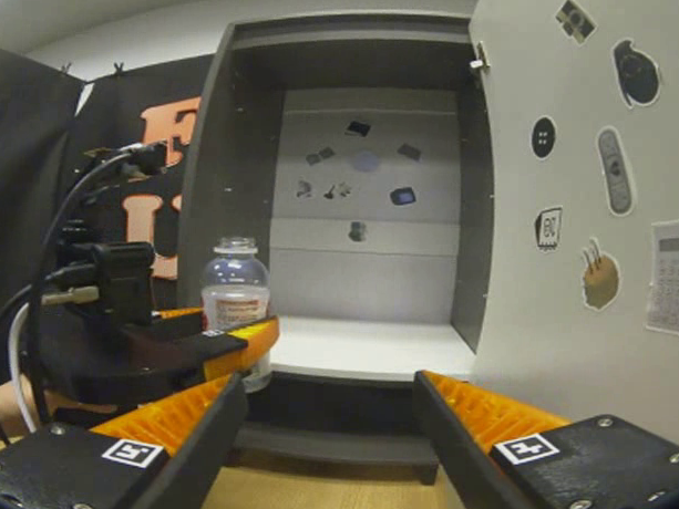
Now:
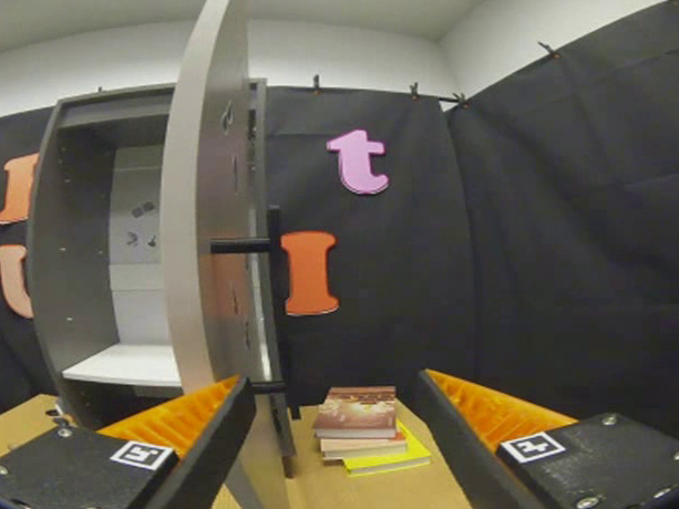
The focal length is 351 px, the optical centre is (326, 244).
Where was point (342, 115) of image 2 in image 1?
hidden
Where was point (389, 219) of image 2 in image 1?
hidden
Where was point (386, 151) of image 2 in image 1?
hidden
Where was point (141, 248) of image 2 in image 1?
[314, 200]
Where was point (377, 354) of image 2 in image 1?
hidden
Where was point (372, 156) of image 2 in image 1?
hidden
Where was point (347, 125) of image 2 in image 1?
hidden
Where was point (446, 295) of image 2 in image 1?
hidden
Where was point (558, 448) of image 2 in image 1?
on the gripper
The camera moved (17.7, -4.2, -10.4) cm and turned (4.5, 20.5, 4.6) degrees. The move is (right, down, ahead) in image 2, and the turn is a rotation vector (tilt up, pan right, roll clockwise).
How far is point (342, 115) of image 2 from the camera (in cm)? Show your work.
Match in image 1: hidden, so can't triangulate
Depth ≈ 115.0 cm
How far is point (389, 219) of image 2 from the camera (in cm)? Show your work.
Match in image 1: hidden, so can't triangulate
Depth ≈ 110.7 cm
